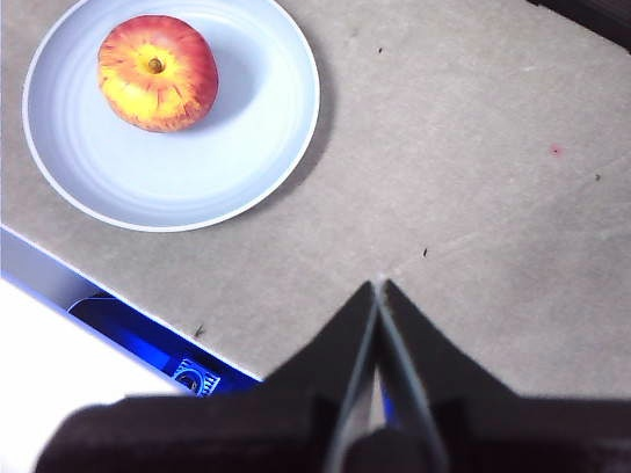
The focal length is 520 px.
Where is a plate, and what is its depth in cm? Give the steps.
Pixel: (222, 166)
Edge pixels: (22, 100), (319, 100)
Size in pixels = 319 - 22 = 297 px
Actual size ≈ 19.6 cm
Distance = focal length × actual size / size in pixels = 520 × 19.6 / 297 = 34.3 cm
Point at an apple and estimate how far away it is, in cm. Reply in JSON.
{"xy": [158, 72], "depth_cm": 31.0}
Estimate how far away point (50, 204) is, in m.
0.359
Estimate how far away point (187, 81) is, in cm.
31.5
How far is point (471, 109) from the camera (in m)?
0.413
